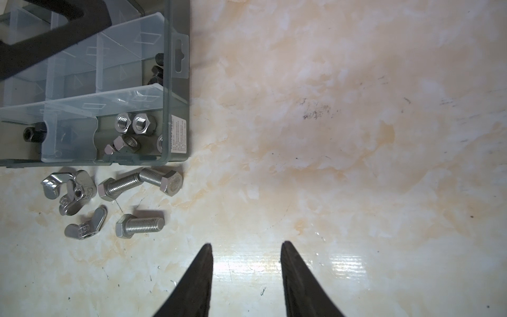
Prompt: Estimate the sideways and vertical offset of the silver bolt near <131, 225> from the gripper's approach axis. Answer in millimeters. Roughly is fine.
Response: left 140 millimeters and down 75 millimeters

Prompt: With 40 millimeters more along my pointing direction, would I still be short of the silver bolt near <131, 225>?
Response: yep

